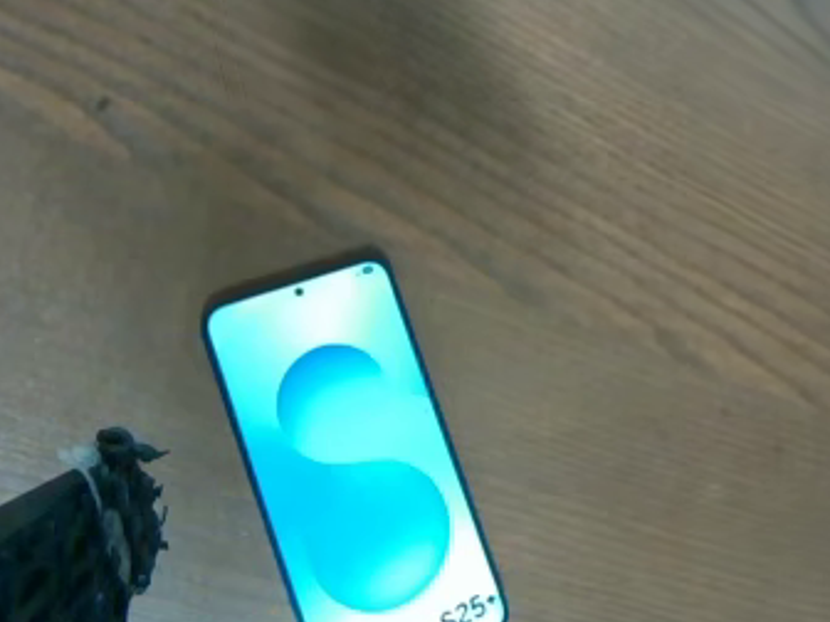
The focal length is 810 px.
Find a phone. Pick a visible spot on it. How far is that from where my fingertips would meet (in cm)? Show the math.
Where the fingertips would meet: pixel (527, 514), depth ≈ 9.5 cm
Phone: pixel (339, 428), depth ≈ 30.3 cm
Forward = object depth - fingertip depth = 30.3 - 9.5 = 20.8 cm
Right of the fingertips ≈ -7.3 cm
Down from the fingertips ≈ 4.1 cm
Distance = √(forward² + right² + down²) = √(20.8² + (-7.3)² + 4.1²) = 22.4 cm
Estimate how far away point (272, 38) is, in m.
0.336
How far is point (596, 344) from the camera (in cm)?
37.1
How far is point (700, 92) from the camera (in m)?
0.433
